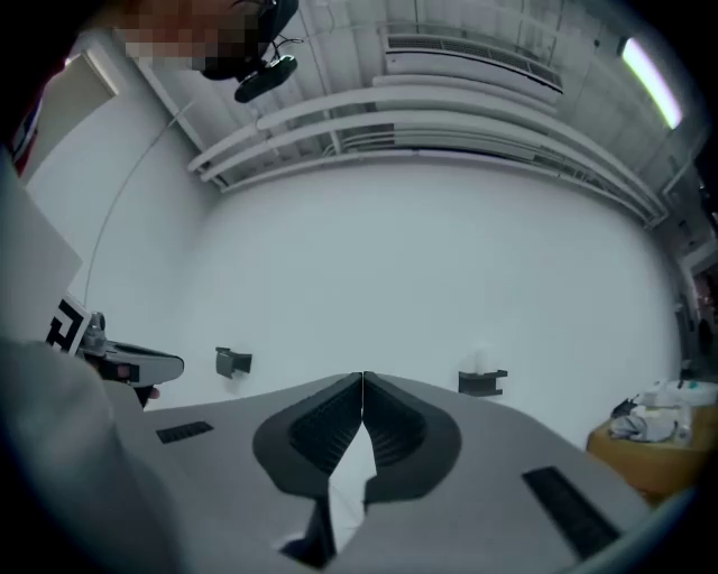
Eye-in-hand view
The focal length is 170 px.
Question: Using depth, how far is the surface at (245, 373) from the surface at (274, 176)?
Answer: 1.808 metres

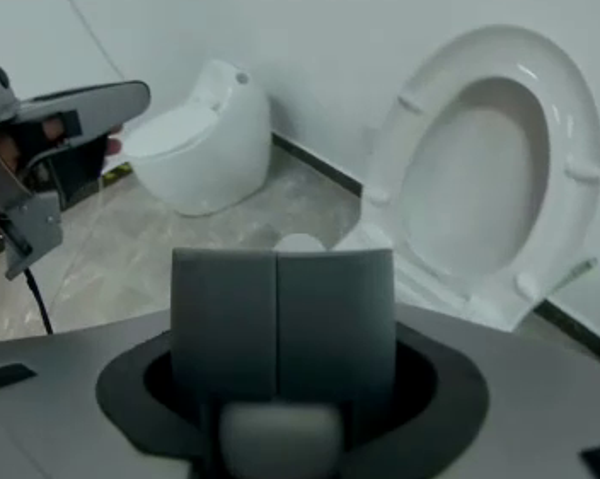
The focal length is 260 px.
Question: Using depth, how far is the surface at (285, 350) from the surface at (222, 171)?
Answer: 1.054 metres

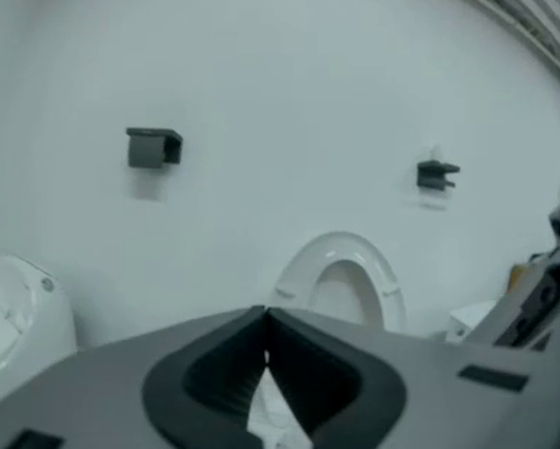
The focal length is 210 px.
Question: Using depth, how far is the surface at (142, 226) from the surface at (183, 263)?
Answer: 0.216 metres

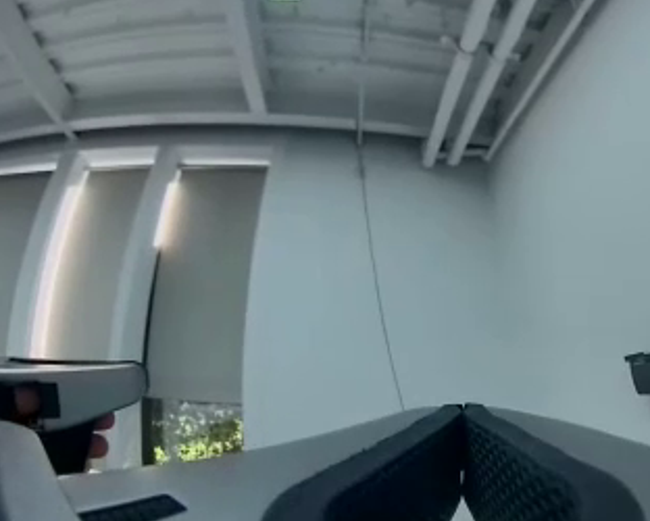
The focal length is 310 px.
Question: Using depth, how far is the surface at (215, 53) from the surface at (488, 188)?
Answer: 2.222 metres

